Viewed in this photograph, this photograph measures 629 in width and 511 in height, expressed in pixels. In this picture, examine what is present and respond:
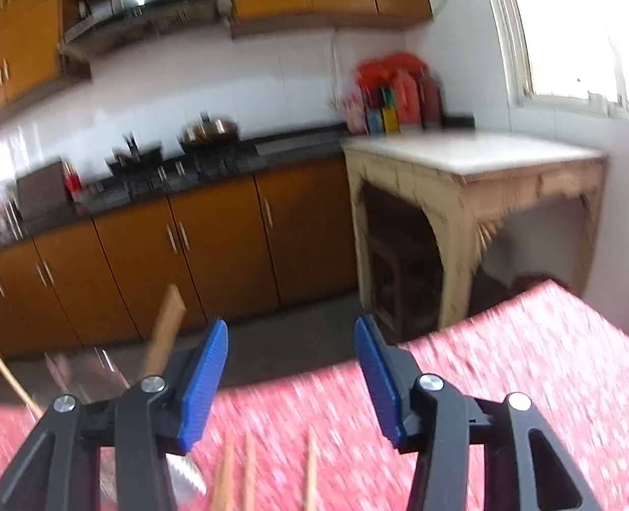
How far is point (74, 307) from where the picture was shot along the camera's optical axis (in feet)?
3.956

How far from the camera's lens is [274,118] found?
5.497 ft

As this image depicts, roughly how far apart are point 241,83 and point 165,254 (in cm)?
104.1

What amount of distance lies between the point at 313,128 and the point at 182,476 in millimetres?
1816

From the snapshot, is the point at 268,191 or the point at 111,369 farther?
the point at 268,191

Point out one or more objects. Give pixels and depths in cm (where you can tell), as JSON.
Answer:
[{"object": "holder", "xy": [90, 374], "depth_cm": 20.8}, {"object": "cloth", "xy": [549, 374]}, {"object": "wooden handle", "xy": [164, 336]}, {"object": "beige side table", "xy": [472, 180], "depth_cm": 58.2}]

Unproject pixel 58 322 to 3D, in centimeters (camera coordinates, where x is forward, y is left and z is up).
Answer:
(120.4, 131.8, -36.2)

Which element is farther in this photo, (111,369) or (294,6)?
(294,6)

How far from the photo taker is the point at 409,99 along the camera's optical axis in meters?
1.449

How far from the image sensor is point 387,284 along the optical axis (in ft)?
4.417

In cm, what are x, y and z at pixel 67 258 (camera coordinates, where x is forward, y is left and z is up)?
(111.2, 113.0, -2.1)

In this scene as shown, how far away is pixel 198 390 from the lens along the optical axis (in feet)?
0.260

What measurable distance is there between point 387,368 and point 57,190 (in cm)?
205.1

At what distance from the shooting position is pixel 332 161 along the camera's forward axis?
1301 millimetres

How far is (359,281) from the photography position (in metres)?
1.503

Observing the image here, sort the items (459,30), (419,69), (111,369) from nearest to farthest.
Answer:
(111,369)
(459,30)
(419,69)

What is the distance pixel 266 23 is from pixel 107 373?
164.1 cm

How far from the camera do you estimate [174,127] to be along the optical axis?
1.533 metres
